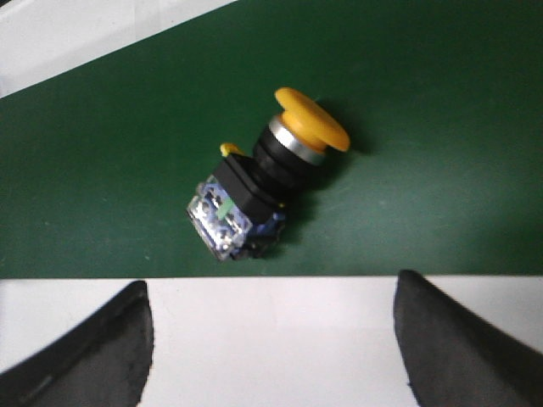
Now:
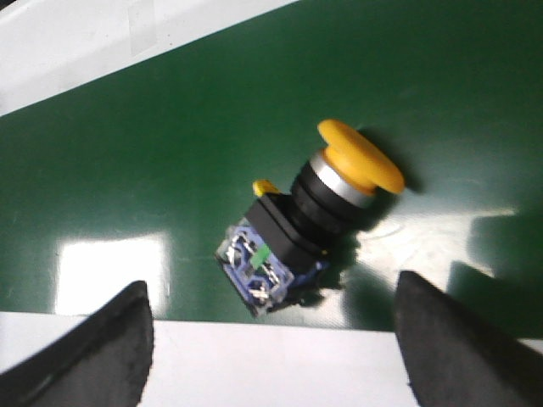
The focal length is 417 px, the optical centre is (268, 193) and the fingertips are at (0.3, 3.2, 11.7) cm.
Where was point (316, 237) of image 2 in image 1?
[273, 190]
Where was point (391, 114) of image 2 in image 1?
[345, 86]
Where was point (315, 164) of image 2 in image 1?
[273, 127]
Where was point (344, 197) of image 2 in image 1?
[298, 154]
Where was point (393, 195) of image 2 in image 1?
[343, 155]
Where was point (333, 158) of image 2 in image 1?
[289, 121]
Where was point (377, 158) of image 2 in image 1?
[329, 120]
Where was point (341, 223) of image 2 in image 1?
[295, 178]
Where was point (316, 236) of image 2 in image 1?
[274, 190]
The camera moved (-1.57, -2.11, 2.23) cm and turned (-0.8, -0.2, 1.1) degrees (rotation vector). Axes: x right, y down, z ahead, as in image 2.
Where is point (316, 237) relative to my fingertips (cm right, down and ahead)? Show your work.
Match in image 1: (273, 190)
Lens distortion: small
Without the rotation = (273, 190) rotated by (0.8, 0.2, -1.1) degrees = (274, 184)
Shift in y = 184 - 237 = -53 px
Pixels from centre = 184 - 193 = -9 px
Depth = (focal length * move down - pixels from centre * move ahead) / shift = (417 * (-2.11) - (-9) * 2.23) / (-53) = (-879.87 - (-20.07)) / (-53) = -859.8 / (-53) = 16.2 cm
Right of the camera = (x - centre x) * depth / focal length = (316 - 268) * 16.2 / 417 = 1.9 cm
Down from the camera = (y - centre y) * depth / focal length = (237 - 193) * 16.2 / 417 = 1.7 cm
Offset = (right, down, depth) - fingertips = (1.9, 1.7, 16.2) - (0.3, 3.2, 11.7) = (1.6, -1.5, 4.5) cm
Would the fingertips close on that exact spot? no
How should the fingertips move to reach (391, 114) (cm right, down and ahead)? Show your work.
Match in image 1: (345, 86)
Lens distortion: small
Without the rotation = (345, 86) rotated by (0.8, 0.2, -1.1) degrees = (345, 78)
Shift in x = 345 - 391 = -46 px
Pixels from centre = 345 - 268 = 77 px
Depth = (focal length * move right - pixels from centre * move ahead) / shift = (417 * (-1.57) - 77 * 2.23) / (-46) = (-654.69 - 171.71) / (-46) = -826.4 / (-46) = 18.0 cm
Right of the camera = (x - centre x) * depth / focal length = (391 - 268) * 18.0 / 417 = 5.3 cm
Down from the camera = (y - centre y) * depth / focal length = (114 - 193) * 18.0 / 417 = -3.4 cm
Offset = (right, down, depth) - fingertips = (5.3, -3.4, 18.0) - (0.3, 3.2, 11.7) = (5.0, -6.6, 6.3) cm
Would the fingertips close on that exact spot? no
